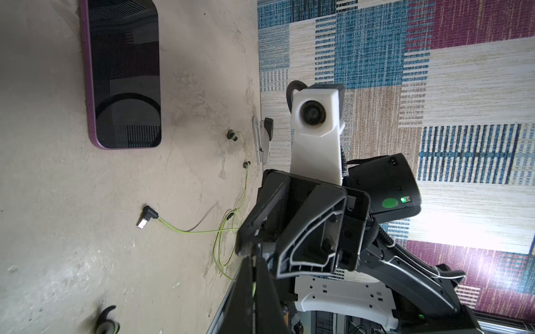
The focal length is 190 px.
Input: For alignment with the purple-edged phone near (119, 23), how should the TCP move across and up or down in its own frame?
Output: left 12.6 cm and up 11.7 cm
Input: How far into the scene is the purple-edged phone, counting from the camera?
Output: 17.0 cm
